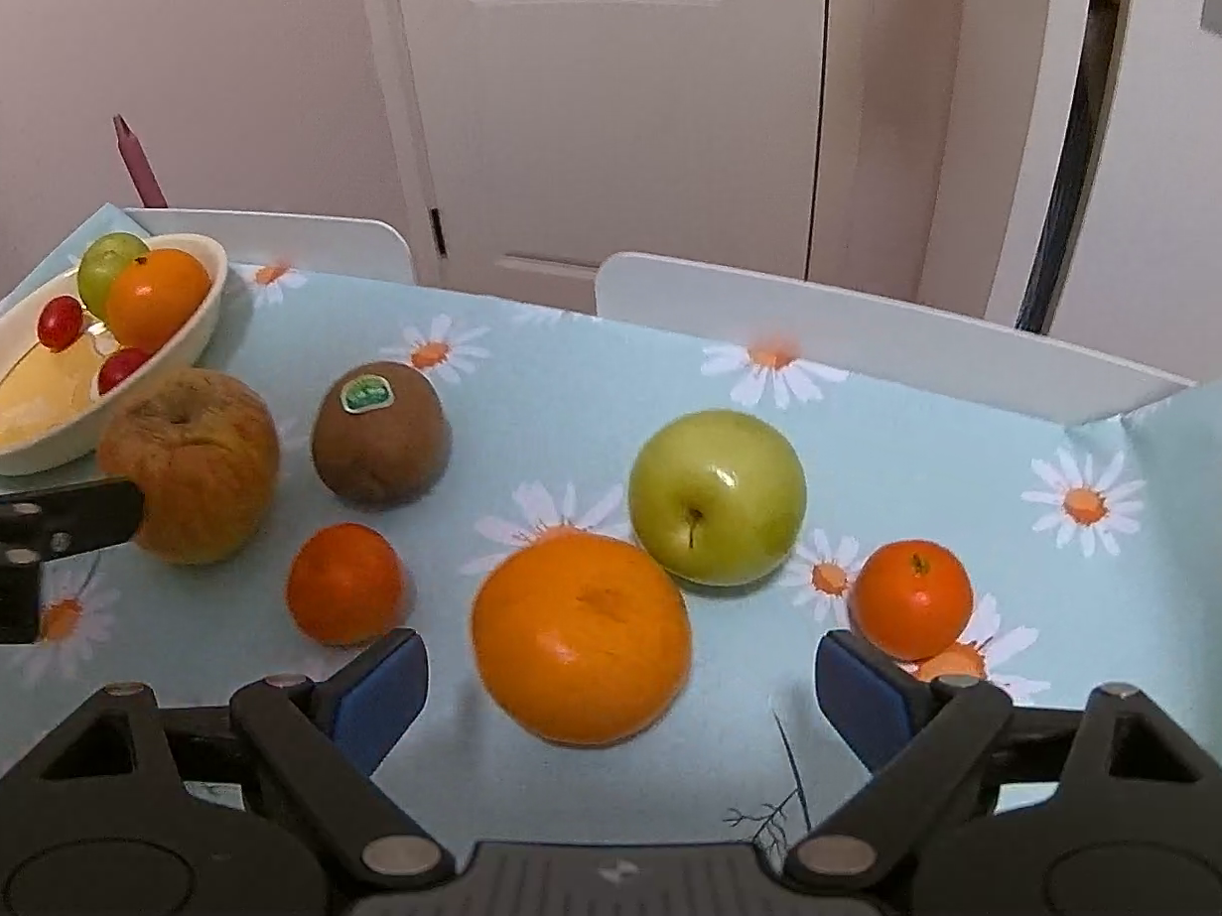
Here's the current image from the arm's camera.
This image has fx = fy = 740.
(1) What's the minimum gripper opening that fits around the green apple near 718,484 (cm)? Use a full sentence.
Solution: A gripper closing on the green apple near 718,484 needs an opening of about 5.3 centimetres.
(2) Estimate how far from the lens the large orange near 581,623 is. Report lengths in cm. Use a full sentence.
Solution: The distance from the camera to the large orange near 581,623 is 18.0 centimetres.
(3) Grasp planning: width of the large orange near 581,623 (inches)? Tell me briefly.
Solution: The large orange near 581,623 has a width of 2.3 inches.
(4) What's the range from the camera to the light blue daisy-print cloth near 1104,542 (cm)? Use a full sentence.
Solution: The light blue daisy-print cloth near 1104,542 lies at roughly 23.5 centimetres from the camera.
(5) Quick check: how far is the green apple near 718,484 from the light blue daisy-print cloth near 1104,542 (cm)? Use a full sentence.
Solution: The distance of the green apple near 718,484 from the light blue daisy-print cloth near 1104,542 is about 15.9 centimetres.
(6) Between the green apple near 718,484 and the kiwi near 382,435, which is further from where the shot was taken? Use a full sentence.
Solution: Of the two, the kiwi near 382,435 and the green apple near 718,484, the farther is the kiwi.
